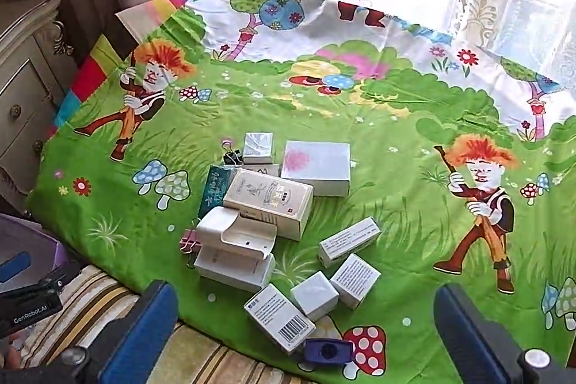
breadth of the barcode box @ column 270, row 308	40 mm
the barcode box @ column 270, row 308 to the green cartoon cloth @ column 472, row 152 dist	393 mm
